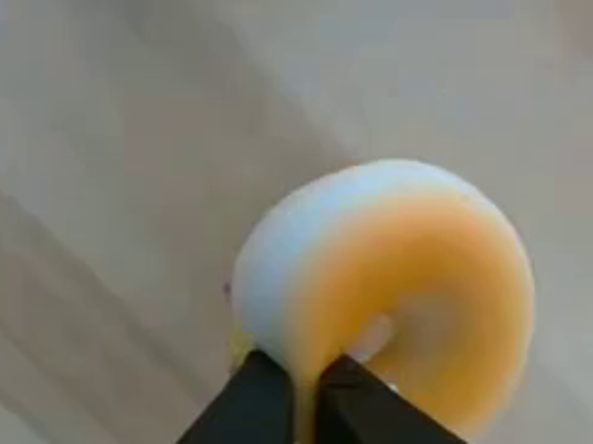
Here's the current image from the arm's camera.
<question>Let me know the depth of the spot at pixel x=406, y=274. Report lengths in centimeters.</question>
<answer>11 centimetres</answer>
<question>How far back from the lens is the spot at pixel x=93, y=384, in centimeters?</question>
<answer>13 centimetres</answer>
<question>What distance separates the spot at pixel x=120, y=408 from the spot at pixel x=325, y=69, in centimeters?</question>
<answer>6 centimetres</answer>
